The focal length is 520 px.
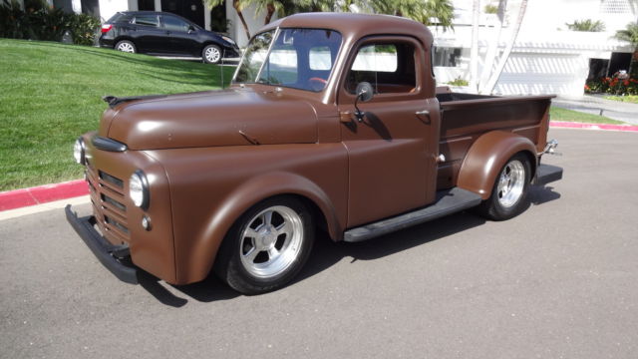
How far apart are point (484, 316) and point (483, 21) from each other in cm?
2288

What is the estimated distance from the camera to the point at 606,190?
690cm

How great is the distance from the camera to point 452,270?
13.9 ft

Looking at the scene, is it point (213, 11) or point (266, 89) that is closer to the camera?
point (266, 89)

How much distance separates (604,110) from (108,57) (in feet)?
52.9

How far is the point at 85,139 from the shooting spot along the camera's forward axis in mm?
4020

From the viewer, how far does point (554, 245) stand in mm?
4895

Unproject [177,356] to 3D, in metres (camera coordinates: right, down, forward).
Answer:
(-0.82, 1.02, 3.00)

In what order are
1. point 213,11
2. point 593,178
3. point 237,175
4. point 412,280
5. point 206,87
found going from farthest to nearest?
point 213,11 > point 206,87 > point 593,178 > point 412,280 > point 237,175

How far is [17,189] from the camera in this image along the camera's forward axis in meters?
5.56

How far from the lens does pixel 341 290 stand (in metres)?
3.84

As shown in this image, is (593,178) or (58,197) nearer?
(58,197)

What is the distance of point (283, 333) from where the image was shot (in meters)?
3.27

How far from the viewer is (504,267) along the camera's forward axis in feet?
14.3

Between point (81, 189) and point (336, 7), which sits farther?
point (336, 7)

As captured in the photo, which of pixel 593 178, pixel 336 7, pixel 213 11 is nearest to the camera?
pixel 593 178

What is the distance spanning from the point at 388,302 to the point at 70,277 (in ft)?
7.80

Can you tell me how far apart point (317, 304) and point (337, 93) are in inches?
62.3

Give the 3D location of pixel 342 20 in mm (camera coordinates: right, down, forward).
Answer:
(191, -1296, 4223)

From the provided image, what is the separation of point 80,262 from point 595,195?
237 inches

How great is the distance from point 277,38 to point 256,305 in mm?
2291

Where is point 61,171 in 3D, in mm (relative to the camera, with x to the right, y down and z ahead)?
(-3057, -101, 6148)

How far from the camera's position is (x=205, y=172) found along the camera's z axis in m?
3.27
